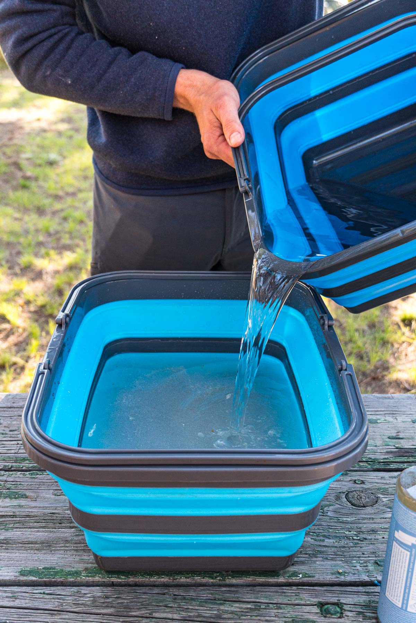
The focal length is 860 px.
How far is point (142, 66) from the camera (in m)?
1.220
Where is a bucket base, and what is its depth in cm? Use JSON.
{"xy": [194, 563], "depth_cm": 100.5}
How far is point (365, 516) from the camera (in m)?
1.093
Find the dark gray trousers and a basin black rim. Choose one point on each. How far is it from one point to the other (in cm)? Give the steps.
Dark gray trousers: pixel (168, 232), depth: about 140.9 cm
Basin black rim: pixel (191, 460), depth: about 91.1 cm
Difference in the image plane: about 29.1 cm
Depth difference = 140.9 - 91.1 = 49.8 cm
Straight-line distance = sqrt(difference in the image plane^2 + depth difference^2) = sqrt(29.1^2 + 49.8^2) = 57.7 cm
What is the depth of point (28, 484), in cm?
114.0
